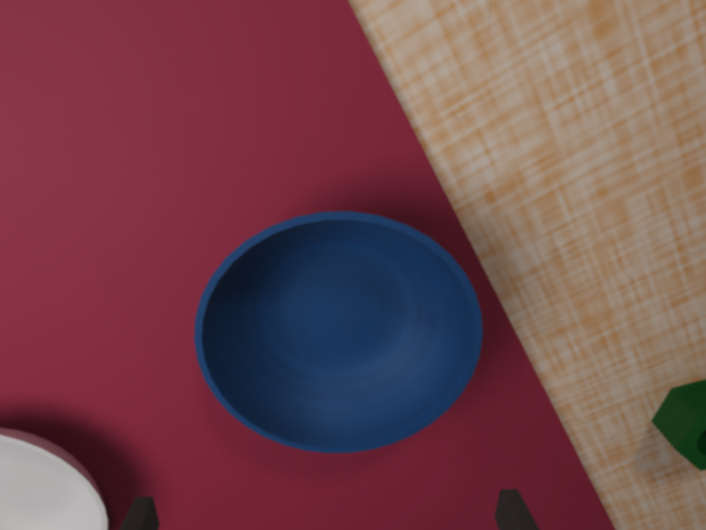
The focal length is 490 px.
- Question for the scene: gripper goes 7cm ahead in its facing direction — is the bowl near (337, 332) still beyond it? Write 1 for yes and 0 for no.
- 1
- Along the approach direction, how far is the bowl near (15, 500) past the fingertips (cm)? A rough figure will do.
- About 11cm.
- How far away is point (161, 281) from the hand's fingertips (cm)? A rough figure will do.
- About 13cm.
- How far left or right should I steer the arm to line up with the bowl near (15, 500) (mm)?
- Left: 173mm.
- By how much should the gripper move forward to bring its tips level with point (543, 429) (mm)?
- About 109mm.
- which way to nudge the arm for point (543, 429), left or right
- Right.
